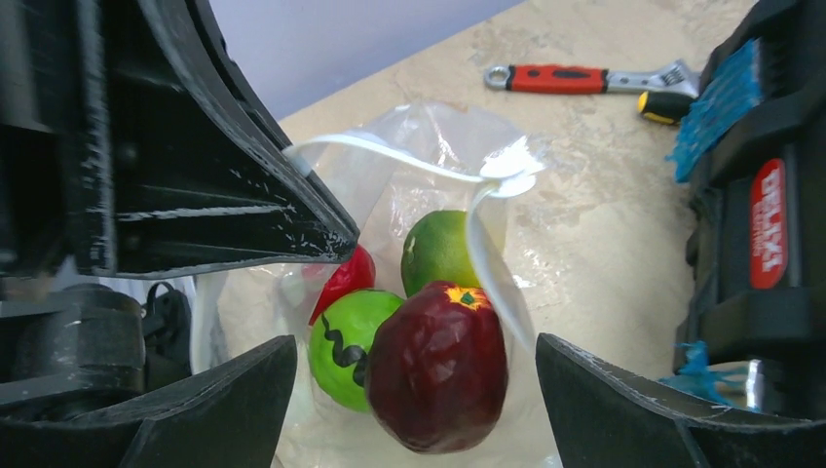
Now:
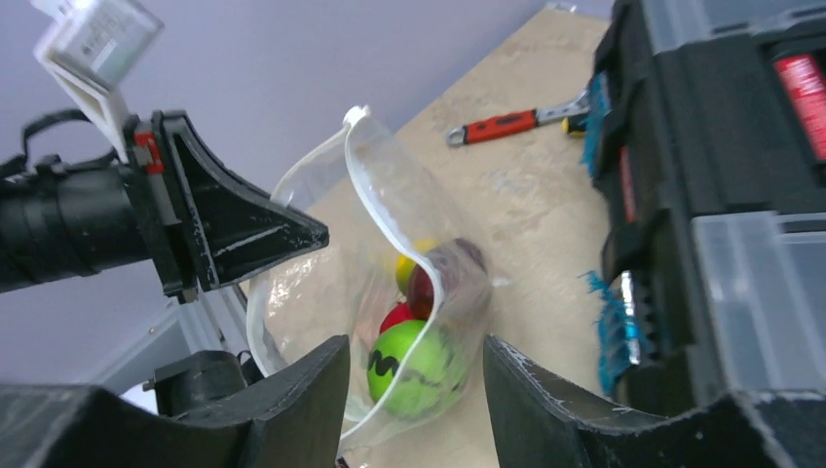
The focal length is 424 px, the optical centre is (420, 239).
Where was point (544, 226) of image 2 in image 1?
[585, 224]
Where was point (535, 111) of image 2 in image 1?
[606, 72]
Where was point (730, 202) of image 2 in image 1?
out of view
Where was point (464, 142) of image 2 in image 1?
[506, 87]
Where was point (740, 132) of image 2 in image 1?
out of view
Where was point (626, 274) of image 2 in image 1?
[755, 364]
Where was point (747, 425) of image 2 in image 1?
on the gripper
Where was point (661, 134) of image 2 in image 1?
out of view
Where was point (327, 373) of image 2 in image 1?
on the gripper
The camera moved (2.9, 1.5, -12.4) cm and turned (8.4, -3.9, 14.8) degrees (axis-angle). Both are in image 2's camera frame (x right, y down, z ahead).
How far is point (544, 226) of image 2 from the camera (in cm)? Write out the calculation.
Match in image 1: (585, 224)
Lens distortion: small
With the camera's turn undone = (585, 224) rotated by (-8.4, 3.9, -14.8) degrees = (617, 239)
Disparity in x = 617 - 544 = 73 px
Pixels from centre = 617 - 420 = 197 px
Depth = (focal length · move right - pixels from centre · move ahead) / disparity = (424 · 2.9 - 197 · (-12.4)) / 73 = (1229.6 - (-2442.8)) / 73 = 3672.4 / 73 = 50.3 cm
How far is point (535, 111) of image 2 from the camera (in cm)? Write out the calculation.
Match in image 1: (606, 72)
Lens distortion: small
With the camera's turn undone = (606, 72) rotated by (-8.4, 3.9, -14.8) degrees = (590, 92)
Disparity in x = 590 - 535 = 55 px
Pixels from centre = 590 - 420 = 170 px
Depth = (focal length · move right - pixels from centre · move ahead) / disparity = (424 · 2.9 - 170 · (-12.4)) / 55 = (1229.6 - (-2108)) / 55 = 3337.6 / 55 = 60.7 cm
